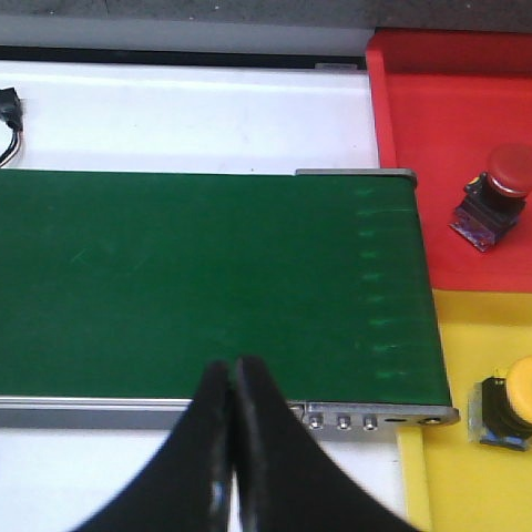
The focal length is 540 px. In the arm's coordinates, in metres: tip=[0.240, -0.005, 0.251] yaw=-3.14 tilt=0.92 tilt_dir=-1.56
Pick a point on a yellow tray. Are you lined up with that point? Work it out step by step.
Yellow tray: pixel (486, 488)
Spot straight below the gripper: (253, 528)
Offset right in the picture ≈ 0.138 m
Offset up in the picture ≈ 0.020 m
Picture right, in the arm's axes = (cos(yaw), sin(yaw)) = (cos(-3.14), sin(-3.14)) = (-1.000, -0.002)
Picture up, in the arm's axes = (-sin(yaw), cos(yaw)) = (0.002, -1.000)
Move = offset right * picture right + offset up * picture up = 0.138 * (-1.000, -0.002) + 0.020 * (0.002, -1.000) = (-0.138, -0.020) m
Target = tip + move = (0.240, -0.005) + (-0.138, -0.020) = (0.102, -0.025) m
Length of the move = sqrt((-0.138)^2 + (-0.020)^2) = 0.139 m
Lined up (within 0.02 m)? 0.139 >= 0.02, so no
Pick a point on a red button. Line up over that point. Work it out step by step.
Red button: pixel (518, 166)
Spot straight below the gripper: (253, 528)
Offset right in the picture ≈ 0.174 m
Offset up in the picture ≈ 0.196 m
Picture right, in the arm's axes = (cos(yaw), sin(yaw)) = (cos(-3.14), sin(-3.14)) = (-1.000, -0.002)
Picture up, in the arm's axes = (-sin(yaw), cos(yaw)) = (0.002, -1.000)
Move = offset right * picture right + offset up * picture up = 0.174 * (-1.000, -0.002) + 0.196 * (0.002, -1.000) = (-0.174, -0.196) m
Target = tip + move = (0.240, -0.005) + (-0.174, -0.196) = (0.066, -0.201) m
Length of the move = sqrt((-0.174)^2 + (-0.196)^2) = 0.262 m
Lined up to begin with (within 0.02 m)? 0.262 >= 0.02, so no
